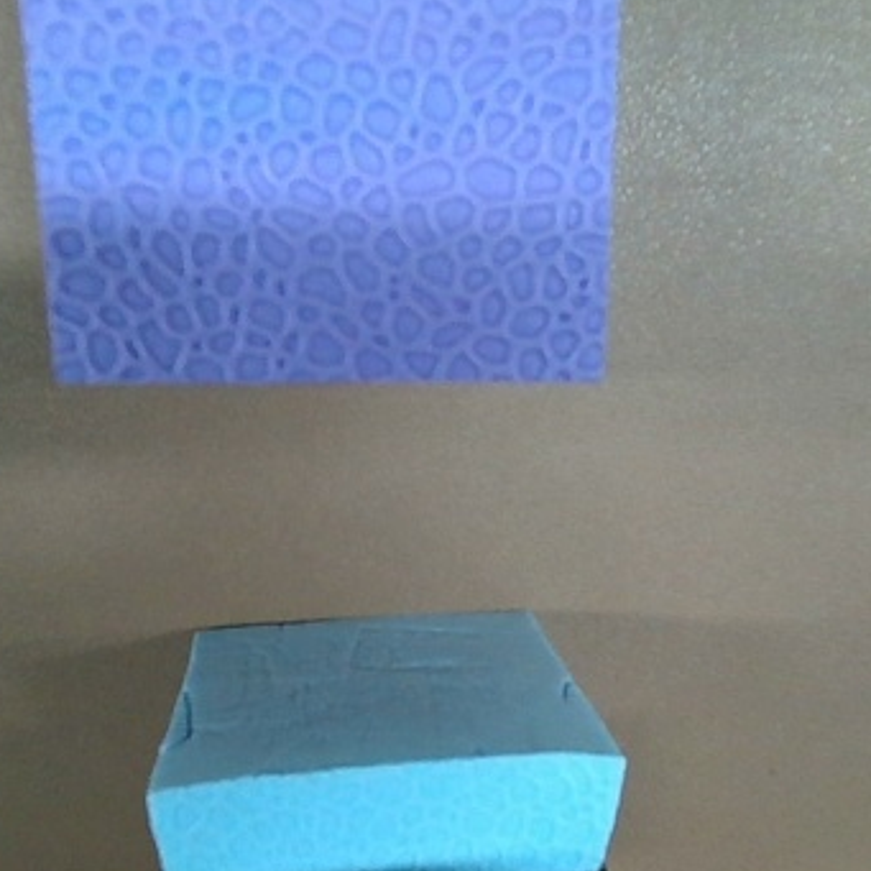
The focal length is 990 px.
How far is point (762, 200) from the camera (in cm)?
16.3
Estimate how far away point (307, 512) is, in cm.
16.9
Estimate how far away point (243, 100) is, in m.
0.097
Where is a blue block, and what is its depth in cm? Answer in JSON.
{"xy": [384, 805], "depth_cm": 12.0}
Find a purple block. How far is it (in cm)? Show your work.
Position in the image: (320, 131)
Endpoints: (31, 140), (614, 140)
Span in the image = 614 − 31 = 583 px
Real span ≈ 5.8 cm
Distance = focal length × real span / span in the image = 990 × 5.8 / 583 = 9.8 cm
